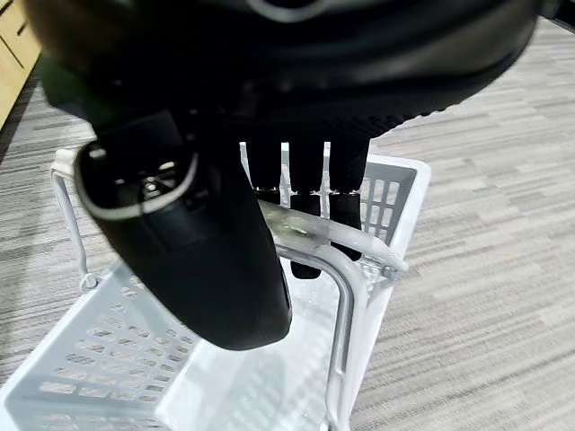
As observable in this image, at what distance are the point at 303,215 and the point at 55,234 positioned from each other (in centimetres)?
98.0

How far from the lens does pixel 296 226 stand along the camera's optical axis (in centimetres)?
10.3

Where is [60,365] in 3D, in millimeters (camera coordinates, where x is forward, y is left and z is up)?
(219, 183, -115)

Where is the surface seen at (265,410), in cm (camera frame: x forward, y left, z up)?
(29.5, 2.3, -20.3)

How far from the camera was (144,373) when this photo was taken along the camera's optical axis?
284 millimetres

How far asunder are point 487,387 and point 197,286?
0.718 m

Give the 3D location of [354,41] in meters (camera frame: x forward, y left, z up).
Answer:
(0.044, -0.011, 0.029)

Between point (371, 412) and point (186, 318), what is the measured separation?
0.600 metres

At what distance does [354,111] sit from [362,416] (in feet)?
2.066

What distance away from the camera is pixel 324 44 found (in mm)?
44

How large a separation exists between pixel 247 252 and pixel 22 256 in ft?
3.294

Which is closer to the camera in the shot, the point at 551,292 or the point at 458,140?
the point at 551,292

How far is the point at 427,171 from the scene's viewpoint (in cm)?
26.8

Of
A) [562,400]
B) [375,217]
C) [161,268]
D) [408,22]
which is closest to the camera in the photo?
[408,22]

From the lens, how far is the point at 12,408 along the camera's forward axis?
19.3cm

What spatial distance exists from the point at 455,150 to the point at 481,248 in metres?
0.430

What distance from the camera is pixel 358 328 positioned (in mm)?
124

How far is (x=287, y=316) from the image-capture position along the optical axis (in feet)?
0.325

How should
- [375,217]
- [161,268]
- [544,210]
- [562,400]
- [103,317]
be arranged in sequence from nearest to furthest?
[161,268] < [103,317] < [375,217] < [562,400] < [544,210]

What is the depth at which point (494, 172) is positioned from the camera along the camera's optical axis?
92.6 centimetres

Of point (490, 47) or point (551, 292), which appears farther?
point (551, 292)

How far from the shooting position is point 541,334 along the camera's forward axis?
0.604 metres

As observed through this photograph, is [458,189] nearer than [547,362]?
No
